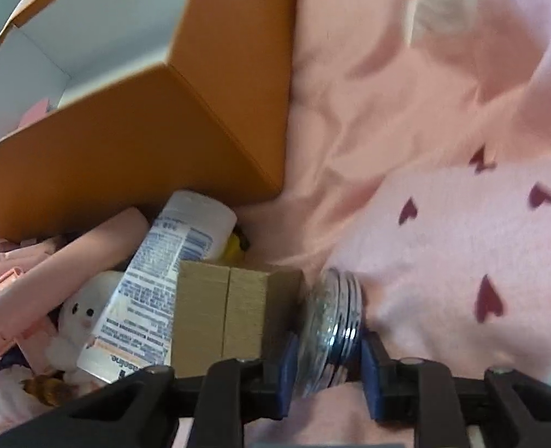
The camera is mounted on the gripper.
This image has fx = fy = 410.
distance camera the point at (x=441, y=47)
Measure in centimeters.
About 24.1 cm from the camera.
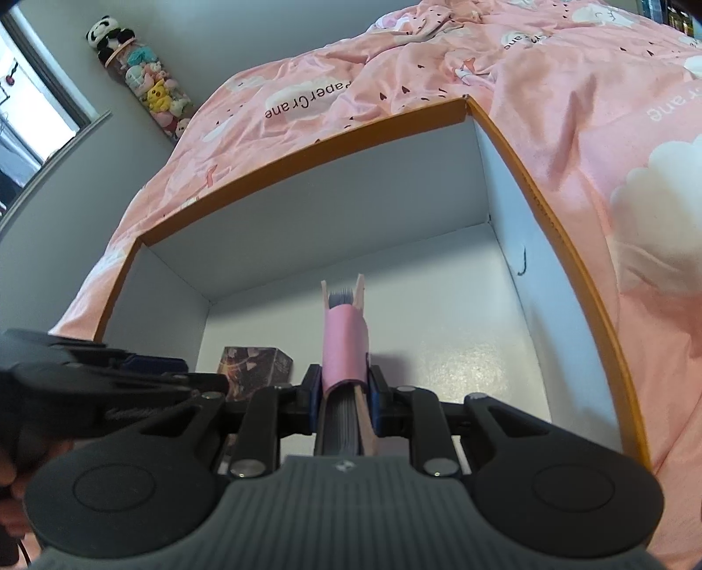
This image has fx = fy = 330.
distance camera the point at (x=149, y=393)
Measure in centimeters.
About 12.4 cm from the camera.
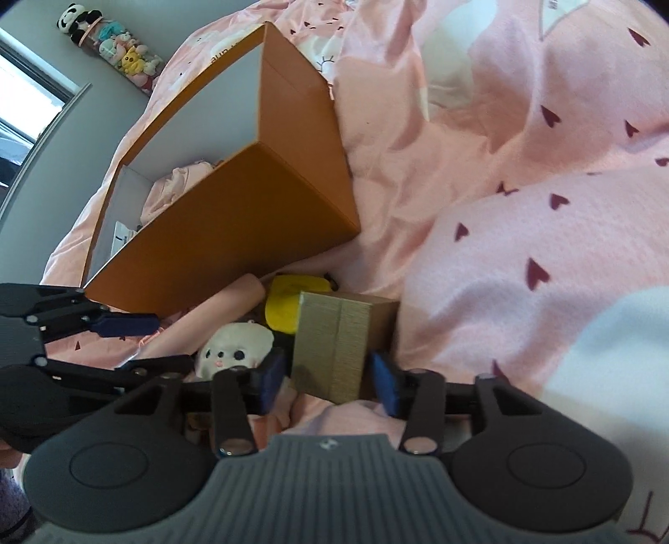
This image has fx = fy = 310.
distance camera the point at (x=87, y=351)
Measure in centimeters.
About 31.1 cm from the camera.
